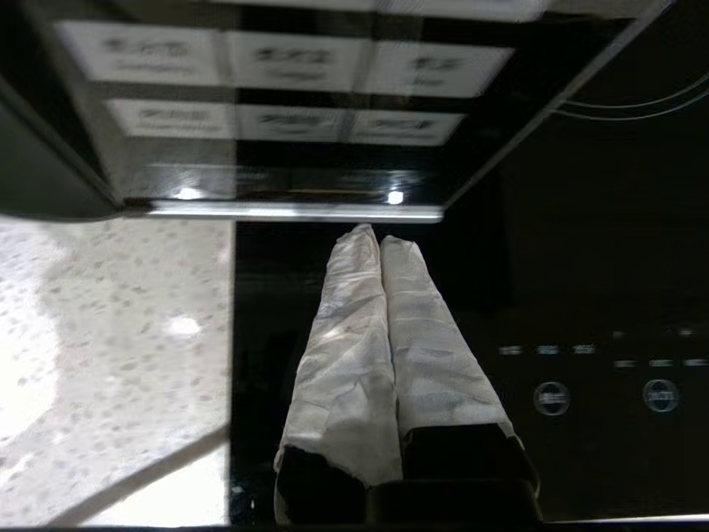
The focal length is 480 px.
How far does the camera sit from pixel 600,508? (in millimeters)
183 millimetres
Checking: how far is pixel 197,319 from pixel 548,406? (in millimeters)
136 millimetres
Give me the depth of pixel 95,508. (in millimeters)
159 millimetres
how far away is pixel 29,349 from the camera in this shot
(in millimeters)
164 millimetres
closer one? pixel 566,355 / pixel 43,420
pixel 43,420
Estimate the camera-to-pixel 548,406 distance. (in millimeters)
187 millimetres
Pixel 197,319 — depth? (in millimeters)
176 millimetres
